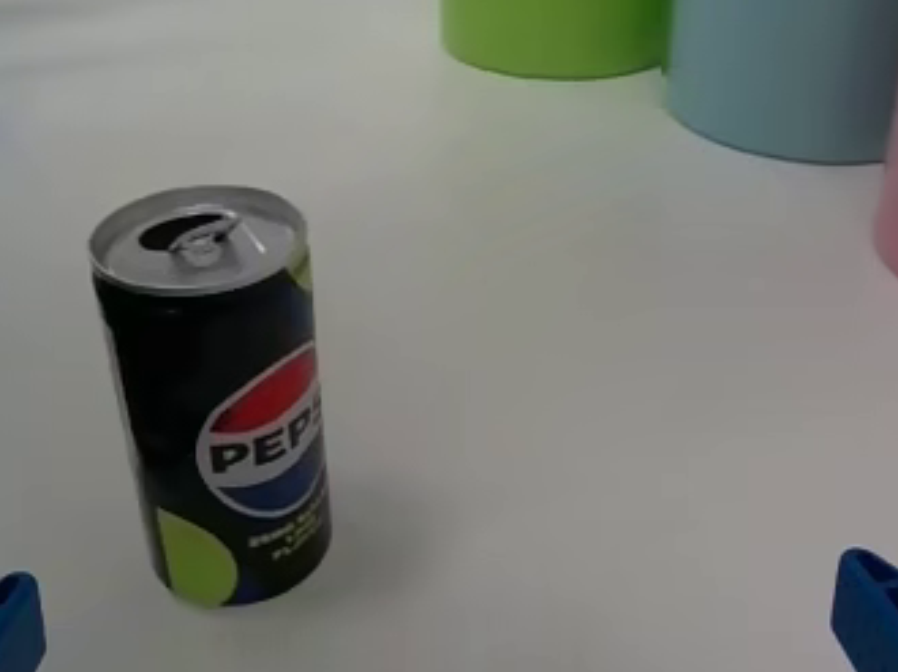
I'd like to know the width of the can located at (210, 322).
4.8 cm
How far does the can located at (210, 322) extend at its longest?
11.1 cm
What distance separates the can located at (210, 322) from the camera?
24.2 cm
